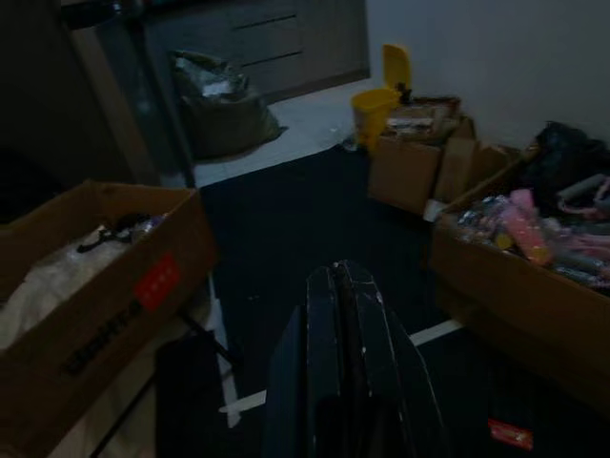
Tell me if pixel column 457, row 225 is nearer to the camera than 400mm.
no
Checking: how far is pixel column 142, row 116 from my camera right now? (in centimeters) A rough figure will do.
The camera is 106cm from pixel column 142, row 116.
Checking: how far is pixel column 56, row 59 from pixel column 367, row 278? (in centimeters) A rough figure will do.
They're about 100cm apart.
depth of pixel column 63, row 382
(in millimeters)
529mm or so.
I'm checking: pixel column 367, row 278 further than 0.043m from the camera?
yes
